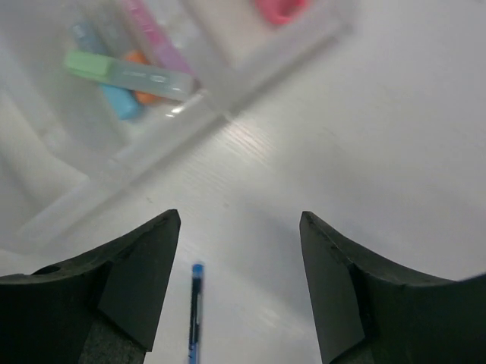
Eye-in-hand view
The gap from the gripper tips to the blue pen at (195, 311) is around 188 mm.
